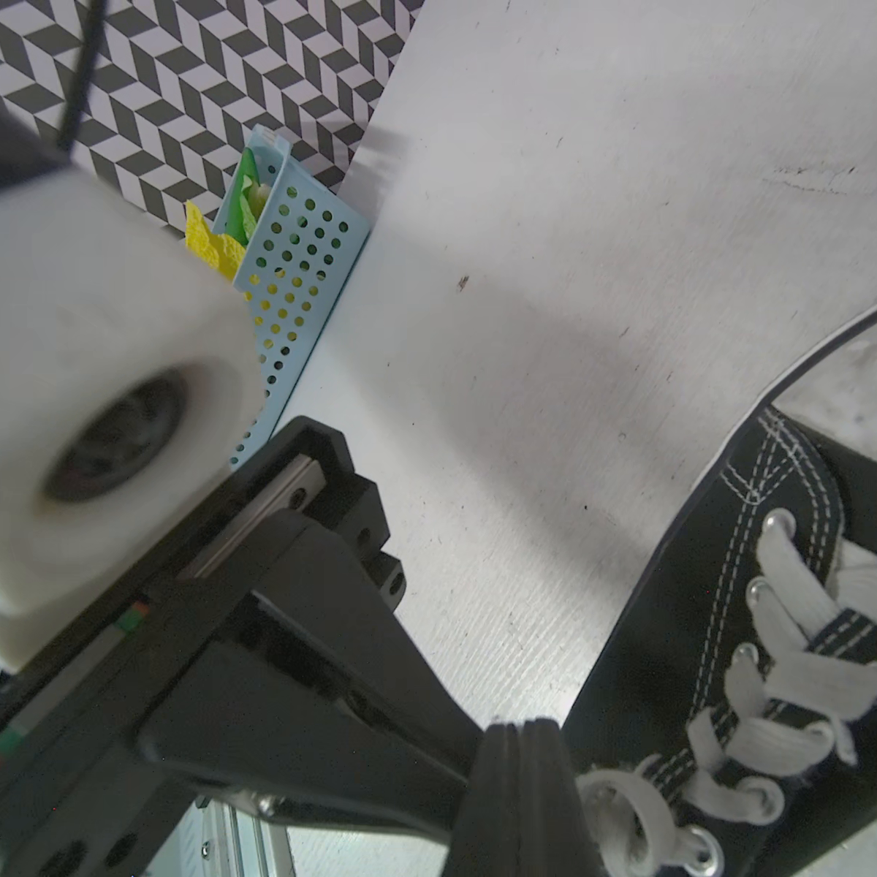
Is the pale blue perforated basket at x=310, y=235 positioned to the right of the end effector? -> No.
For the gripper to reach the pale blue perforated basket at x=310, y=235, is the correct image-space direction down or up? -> up
